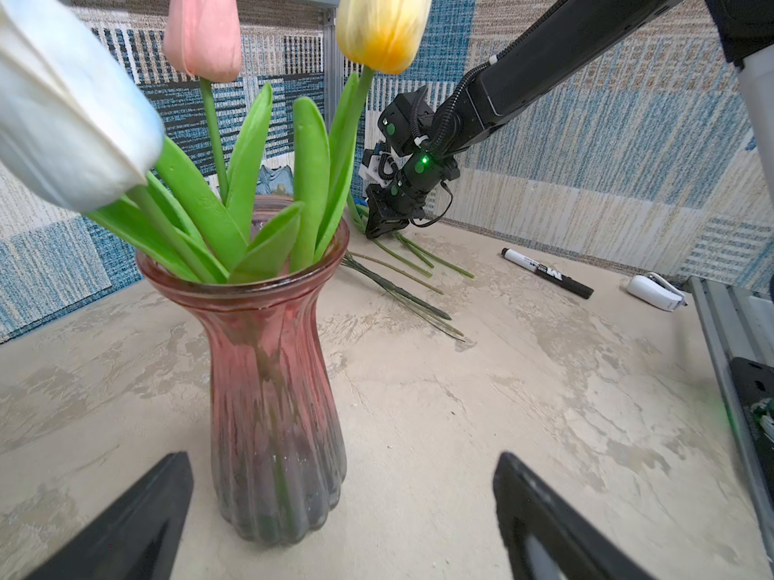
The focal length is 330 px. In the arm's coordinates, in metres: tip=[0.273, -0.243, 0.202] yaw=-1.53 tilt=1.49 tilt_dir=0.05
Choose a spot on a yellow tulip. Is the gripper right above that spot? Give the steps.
Yellow tulip: at (381, 27)
Going straight down, the gripper lands: below the image
Gap right in the image ≈ 0.016 m
Gap up in the image ≈ 0.088 m
Image right, in the arm's axes = (cos(yaw), sin(yaw)) = (cos(-1.53), sin(-1.53)) = (0.041, -0.999)
Image up, in the arm's axes = (-sin(yaw), cos(yaw)) = (0.999, 0.041)
Move = gap right × image right + gap up × image up = 0.016 × (0.041, -0.999) + 0.088 × (0.999, 0.041) = (0.089, -0.012) m
Target = tip + move = (0.273, -0.243) + (0.089, -0.012) = (0.362, -0.255) m
Distance to move = √(0.089² + (-0.012)²) = 0.090 m
Lined up (within 0.02 m)? 0.090 ≥ 0.02, so no
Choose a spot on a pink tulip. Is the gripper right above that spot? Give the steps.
Pink tulip: at (202, 27)
Going straight down, the gripper lands: below the image
Gap right in the image ≈ -0.060 m
Gap up in the image ≈ 0.125 m
Image right, in the arm's axes = (cos(yaw), sin(yaw)) = (cos(-1.53), sin(-1.53)) = (0.041, -0.999)
Image up, in the arm's axes = (-sin(yaw), cos(yaw)) = (0.999, 0.041)
Move = gap right × image right + gap up × image up = -0.060 × (0.041, -0.999) + 0.125 × (0.999, 0.041) = (0.122, 0.065) m
Target = tip + move = (0.273, -0.243) + (0.122, 0.065) = (0.395, -0.178) m
Distance to move = √(0.122² + 0.065²) = 0.138 m
Lined up (within 0.02 m)? 0.138 ≥ 0.02, so no
